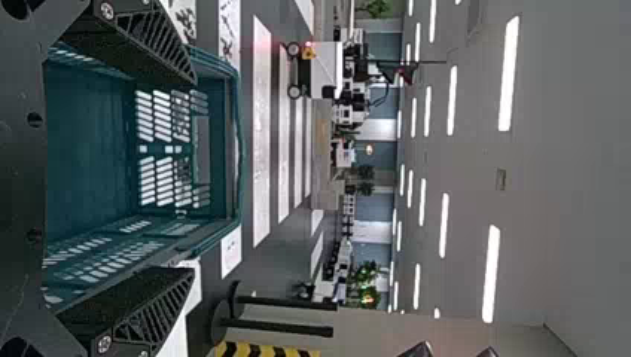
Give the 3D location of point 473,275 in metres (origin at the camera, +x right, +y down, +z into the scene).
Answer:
(2.226, 1.395, 4.514)

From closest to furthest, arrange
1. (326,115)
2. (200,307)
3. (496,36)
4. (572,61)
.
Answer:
(200,307) < (572,61) < (496,36) < (326,115)

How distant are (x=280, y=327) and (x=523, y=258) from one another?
2509mm

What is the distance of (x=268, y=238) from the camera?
3.746 m

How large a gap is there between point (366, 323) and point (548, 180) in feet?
6.696

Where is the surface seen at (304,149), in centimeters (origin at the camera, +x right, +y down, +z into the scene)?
(-20.1, -48.9, 574.3)

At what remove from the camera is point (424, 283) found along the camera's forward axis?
7.620 metres

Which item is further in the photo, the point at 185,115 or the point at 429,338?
the point at 429,338

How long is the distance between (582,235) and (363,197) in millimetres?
11858

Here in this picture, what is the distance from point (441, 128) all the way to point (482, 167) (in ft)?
8.722

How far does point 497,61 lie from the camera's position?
4.057 meters

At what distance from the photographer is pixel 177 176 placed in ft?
1.390

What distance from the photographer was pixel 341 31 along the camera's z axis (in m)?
8.106

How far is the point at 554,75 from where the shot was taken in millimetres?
2829

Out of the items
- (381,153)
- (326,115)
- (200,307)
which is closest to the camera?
(200,307)

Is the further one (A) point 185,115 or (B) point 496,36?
(B) point 496,36

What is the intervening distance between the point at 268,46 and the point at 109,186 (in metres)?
3.376

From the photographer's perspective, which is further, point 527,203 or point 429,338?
point 527,203

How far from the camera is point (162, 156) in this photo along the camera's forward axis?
0.422m

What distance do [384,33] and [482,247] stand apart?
10800 millimetres

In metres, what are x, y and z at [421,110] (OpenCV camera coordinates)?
(2.994, -1.871, 9.090)

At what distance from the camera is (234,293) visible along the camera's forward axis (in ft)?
8.922

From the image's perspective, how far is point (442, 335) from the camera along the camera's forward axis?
264.4 cm
